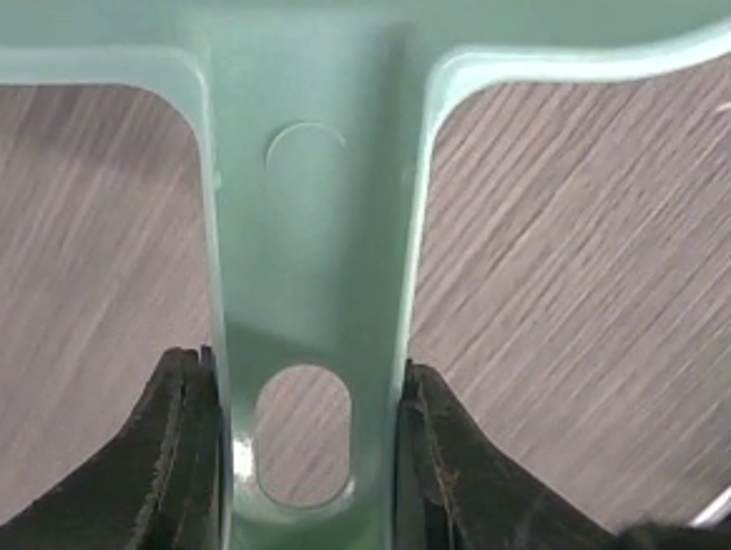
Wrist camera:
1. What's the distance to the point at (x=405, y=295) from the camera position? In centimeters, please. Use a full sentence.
The distance from the camera to the point at (x=405, y=295) is 12.1 cm.
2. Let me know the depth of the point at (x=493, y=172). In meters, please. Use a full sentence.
From the viewpoint of this photo, the point at (x=493, y=172) is 0.193 m away.
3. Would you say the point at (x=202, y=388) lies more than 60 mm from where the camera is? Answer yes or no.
yes
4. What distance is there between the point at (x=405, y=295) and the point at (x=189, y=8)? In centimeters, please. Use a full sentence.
The 3D distance between the point at (x=405, y=295) and the point at (x=189, y=8) comes to 4.2 cm.
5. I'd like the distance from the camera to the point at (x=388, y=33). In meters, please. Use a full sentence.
Measured from the camera, the point at (x=388, y=33) is 0.110 m away.
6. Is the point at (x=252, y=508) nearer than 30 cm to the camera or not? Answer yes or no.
yes
